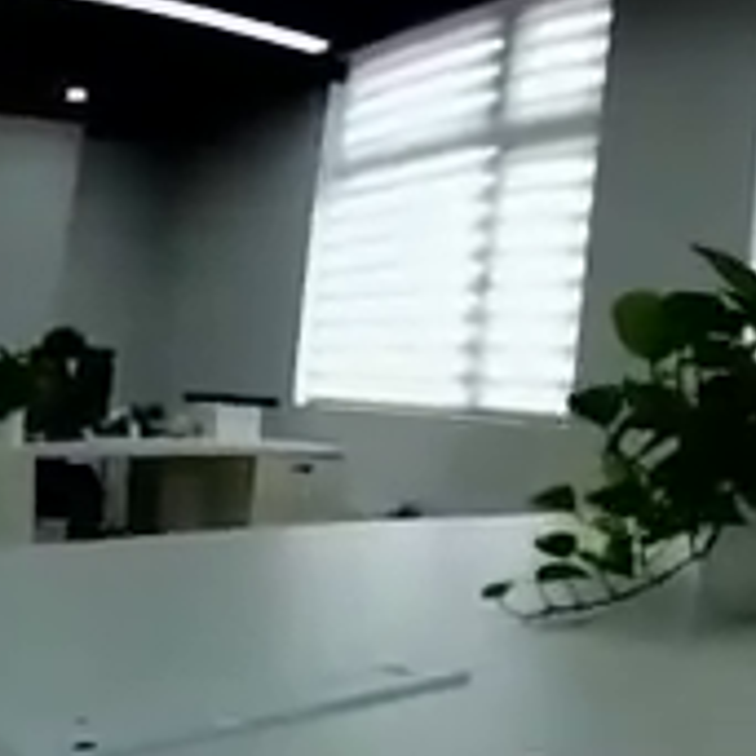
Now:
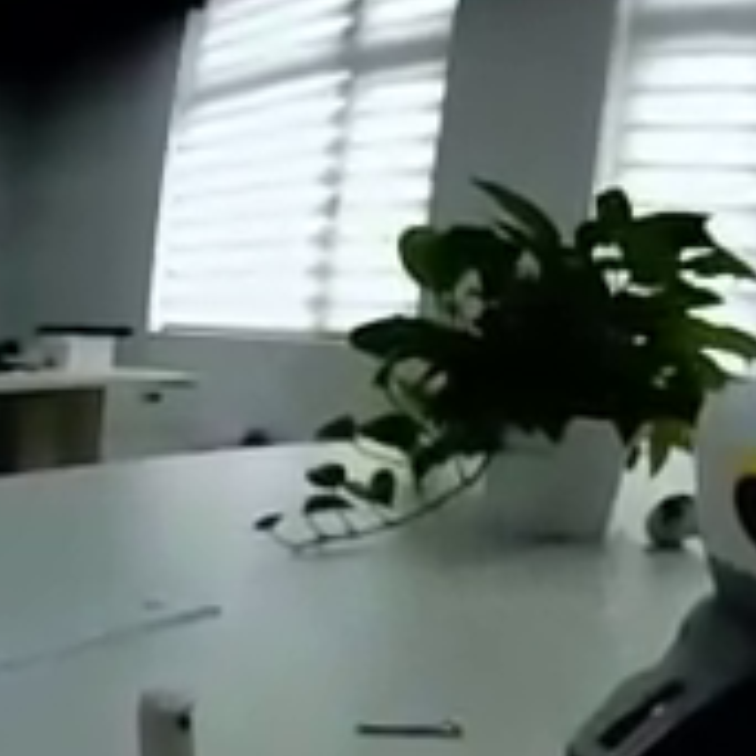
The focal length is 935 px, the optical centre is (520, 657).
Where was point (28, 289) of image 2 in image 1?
[172, 356]
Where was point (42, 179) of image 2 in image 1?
[184, 247]
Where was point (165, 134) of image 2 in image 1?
[310, 207]
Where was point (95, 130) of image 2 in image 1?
[238, 201]
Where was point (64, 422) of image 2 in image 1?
[209, 490]
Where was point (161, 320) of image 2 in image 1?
[307, 393]
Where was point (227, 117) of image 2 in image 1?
[373, 191]
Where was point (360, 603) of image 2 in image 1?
[609, 676]
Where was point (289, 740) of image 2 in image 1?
out of view
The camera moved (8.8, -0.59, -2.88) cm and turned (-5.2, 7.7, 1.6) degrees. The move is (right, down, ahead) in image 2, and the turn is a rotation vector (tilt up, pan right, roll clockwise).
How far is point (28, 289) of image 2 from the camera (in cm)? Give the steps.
Same point in image 1: (172, 356)
Lens distortion: too large to triangulate
Estimated depth ≈ 443.0 cm
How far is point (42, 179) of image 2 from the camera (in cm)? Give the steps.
Same point in image 1: (184, 247)
Lens distortion: too large to triangulate
Estimated depth ≈ 424.3 cm
